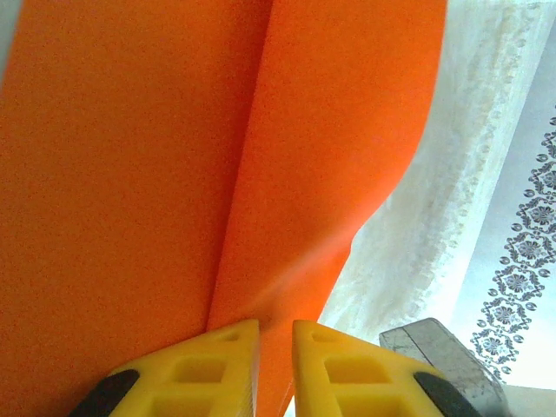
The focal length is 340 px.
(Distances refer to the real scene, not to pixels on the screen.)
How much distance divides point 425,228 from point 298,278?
162mm

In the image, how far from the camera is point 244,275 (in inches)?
3.32

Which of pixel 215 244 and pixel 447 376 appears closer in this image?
pixel 215 244

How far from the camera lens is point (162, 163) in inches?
2.45

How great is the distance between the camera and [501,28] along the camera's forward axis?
0.238 m

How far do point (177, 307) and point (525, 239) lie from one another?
648 millimetres

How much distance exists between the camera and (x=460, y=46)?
178mm

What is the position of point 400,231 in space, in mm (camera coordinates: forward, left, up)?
(189, -71, -11)

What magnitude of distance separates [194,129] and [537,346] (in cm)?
69.3

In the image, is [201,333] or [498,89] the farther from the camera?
[498,89]

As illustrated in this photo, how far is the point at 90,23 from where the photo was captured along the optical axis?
46mm

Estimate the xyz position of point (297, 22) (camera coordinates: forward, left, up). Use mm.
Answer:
(75, -6, 42)

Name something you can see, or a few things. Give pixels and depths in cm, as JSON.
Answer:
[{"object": "paper", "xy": [130, 174], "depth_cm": 5.8}]

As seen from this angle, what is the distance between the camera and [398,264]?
8.10 inches

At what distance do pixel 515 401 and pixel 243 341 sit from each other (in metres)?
0.077

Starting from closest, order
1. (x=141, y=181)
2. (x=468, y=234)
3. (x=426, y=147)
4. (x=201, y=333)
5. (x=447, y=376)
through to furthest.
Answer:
(x=141, y=181) < (x=201, y=333) < (x=447, y=376) < (x=426, y=147) < (x=468, y=234)

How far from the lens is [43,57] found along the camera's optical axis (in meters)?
0.044

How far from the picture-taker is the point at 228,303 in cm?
8.3
